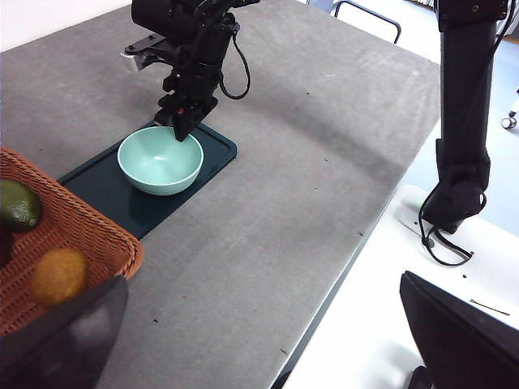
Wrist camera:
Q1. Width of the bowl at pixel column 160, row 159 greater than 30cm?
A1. No.

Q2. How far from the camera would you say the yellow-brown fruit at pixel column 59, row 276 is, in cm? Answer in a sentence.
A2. The yellow-brown fruit at pixel column 59, row 276 lies at roughly 41cm from the camera.

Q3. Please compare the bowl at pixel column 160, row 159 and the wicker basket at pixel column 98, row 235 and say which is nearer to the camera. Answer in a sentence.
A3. Between the bowl at pixel column 160, row 159 and the wicker basket at pixel column 98, row 235, the lens is nearest to the wicker basket.

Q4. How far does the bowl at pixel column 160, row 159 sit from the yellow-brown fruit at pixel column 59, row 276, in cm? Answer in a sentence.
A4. The distance from the yellow-brown fruit at pixel column 59, row 276 to the bowl at pixel column 160, row 159 is 25cm.

